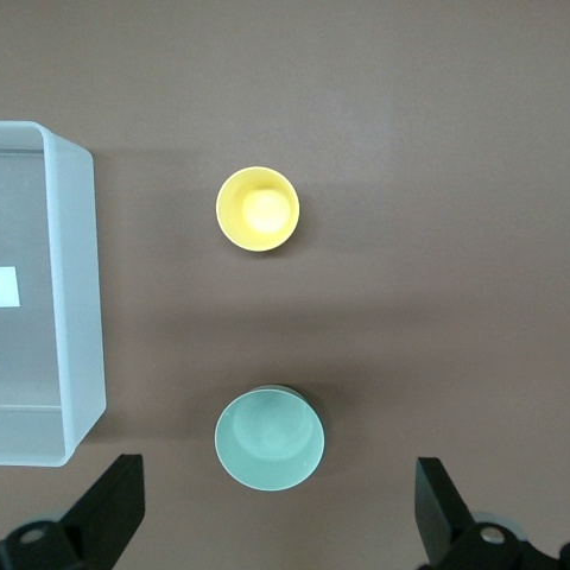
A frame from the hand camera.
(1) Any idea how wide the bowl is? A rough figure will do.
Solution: 12 cm
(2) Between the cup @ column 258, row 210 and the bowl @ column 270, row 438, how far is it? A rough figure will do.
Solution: 27 cm
